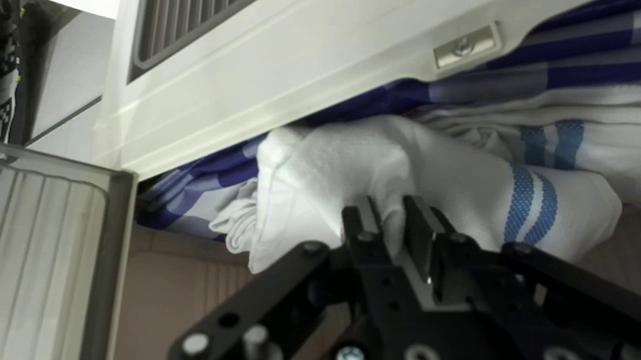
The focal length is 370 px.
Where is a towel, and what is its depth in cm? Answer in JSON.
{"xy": [381, 158], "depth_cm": 16.1}
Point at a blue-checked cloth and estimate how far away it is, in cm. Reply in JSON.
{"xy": [579, 54], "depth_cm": 13.7}
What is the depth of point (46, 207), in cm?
19.3
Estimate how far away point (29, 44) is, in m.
1.403
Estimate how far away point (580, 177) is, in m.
0.165
